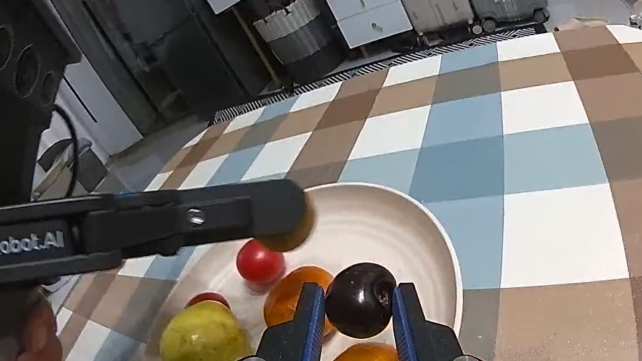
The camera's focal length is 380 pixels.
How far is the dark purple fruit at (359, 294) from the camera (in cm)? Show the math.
Actual size ≈ 2.8 cm
Edges: (354, 338), (364, 262)
Size in pixels = sqrt((364 - 354)^2 + (338 - 262)^2) = 77 px
Depth = focal length * actual size / size in pixels = 380 * 2.8 / 77 = 13.8 cm
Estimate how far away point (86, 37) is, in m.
2.414
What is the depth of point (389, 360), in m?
0.143
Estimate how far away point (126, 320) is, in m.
0.313
